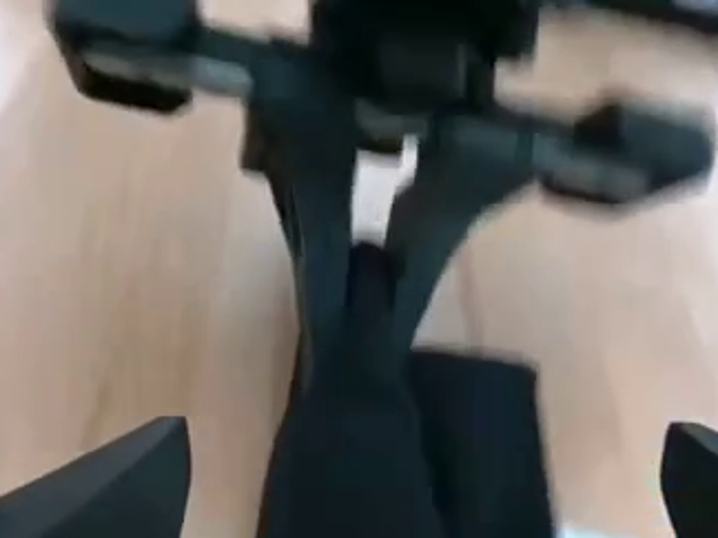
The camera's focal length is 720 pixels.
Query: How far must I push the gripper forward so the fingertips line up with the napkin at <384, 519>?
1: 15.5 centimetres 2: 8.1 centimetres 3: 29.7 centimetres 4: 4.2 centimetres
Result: 4
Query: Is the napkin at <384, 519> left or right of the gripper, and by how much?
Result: Left 0.6 centimetres
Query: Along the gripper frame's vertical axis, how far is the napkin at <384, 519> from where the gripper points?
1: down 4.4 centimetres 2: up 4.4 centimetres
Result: 1
